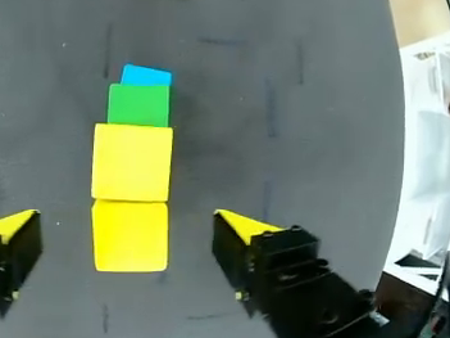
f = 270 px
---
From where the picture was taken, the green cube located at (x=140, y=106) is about 12.4 centimeters away.
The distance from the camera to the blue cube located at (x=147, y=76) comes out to 15.0 centimeters.
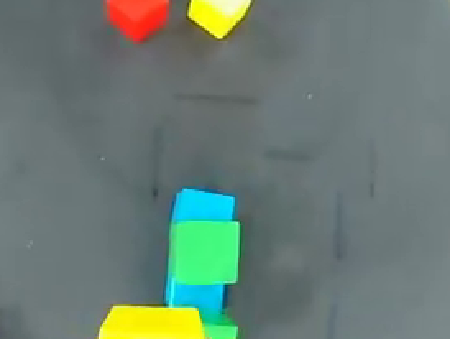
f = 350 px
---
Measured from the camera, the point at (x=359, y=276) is 23.8 centimeters away.
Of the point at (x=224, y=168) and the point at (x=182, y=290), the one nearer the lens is the point at (x=182, y=290).
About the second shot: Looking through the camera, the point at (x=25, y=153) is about 19.6 centimeters away.
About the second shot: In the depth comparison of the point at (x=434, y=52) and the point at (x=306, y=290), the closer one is the point at (x=306, y=290).
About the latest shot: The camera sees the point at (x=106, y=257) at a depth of 19.9 centimeters.
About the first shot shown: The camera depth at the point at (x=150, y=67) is 17.8 centimeters.
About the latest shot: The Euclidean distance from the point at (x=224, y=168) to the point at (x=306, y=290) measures 10.1 centimeters.
